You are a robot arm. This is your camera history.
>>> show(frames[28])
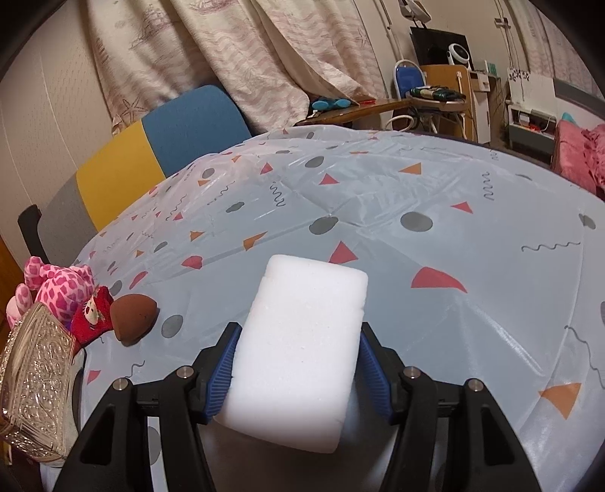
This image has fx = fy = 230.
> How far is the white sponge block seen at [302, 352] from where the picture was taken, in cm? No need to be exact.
10 cm.
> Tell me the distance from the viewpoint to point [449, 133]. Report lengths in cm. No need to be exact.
131 cm.
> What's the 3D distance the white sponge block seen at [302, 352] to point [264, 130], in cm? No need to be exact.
95 cm.
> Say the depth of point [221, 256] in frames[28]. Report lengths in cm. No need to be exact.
25 cm.
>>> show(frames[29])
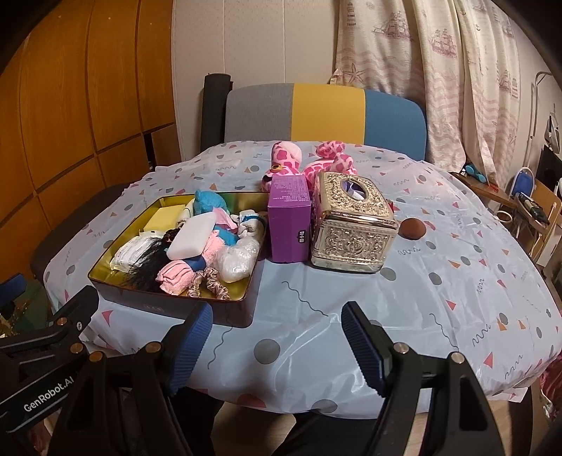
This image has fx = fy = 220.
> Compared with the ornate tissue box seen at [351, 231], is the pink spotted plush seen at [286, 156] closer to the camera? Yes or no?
No.
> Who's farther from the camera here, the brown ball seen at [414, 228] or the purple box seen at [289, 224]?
The brown ball.
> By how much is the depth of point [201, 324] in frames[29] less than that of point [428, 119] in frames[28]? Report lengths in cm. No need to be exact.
102 cm.
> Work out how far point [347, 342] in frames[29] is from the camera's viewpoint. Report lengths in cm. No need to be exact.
23 cm.
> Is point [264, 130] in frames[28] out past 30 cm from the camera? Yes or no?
Yes.
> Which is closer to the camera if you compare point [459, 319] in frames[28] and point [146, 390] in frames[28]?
Point [146, 390] in frames[28].
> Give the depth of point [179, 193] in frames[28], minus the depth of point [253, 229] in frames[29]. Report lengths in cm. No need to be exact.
12 cm.
